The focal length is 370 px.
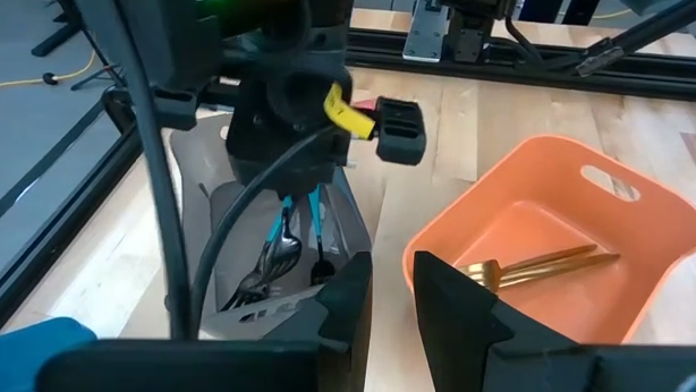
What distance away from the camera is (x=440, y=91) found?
48.5cm

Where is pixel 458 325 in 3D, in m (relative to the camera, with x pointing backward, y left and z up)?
(-0.069, -0.021, -0.025)

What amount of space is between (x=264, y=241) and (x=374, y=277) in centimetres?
10.8

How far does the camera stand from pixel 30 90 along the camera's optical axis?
203.8 cm

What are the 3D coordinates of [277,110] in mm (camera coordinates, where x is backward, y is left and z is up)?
(-187, 36, 43)

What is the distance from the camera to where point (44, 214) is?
1.49 m

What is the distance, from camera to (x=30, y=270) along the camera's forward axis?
0.32m

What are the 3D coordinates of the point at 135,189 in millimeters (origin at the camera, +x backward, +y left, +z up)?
(-396, 227, 7)

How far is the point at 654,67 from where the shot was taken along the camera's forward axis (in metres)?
0.48

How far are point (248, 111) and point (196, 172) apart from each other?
7.88 inches

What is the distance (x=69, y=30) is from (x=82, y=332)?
294.7 centimetres

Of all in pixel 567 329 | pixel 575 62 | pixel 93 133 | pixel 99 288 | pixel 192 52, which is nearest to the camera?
pixel 192 52

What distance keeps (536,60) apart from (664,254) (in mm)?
300

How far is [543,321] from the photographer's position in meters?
0.29

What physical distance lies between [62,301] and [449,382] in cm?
36.5

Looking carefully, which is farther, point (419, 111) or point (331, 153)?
point (419, 111)

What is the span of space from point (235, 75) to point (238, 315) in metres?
0.15

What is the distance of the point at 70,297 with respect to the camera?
1.051ft

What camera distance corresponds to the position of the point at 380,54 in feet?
1.69

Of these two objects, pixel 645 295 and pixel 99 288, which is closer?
pixel 645 295

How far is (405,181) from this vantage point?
390mm

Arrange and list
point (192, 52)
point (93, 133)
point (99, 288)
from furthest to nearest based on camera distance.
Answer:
1. point (93, 133)
2. point (99, 288)
3. point (192, 52)

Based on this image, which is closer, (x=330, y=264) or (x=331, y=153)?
(x=331, y=153)
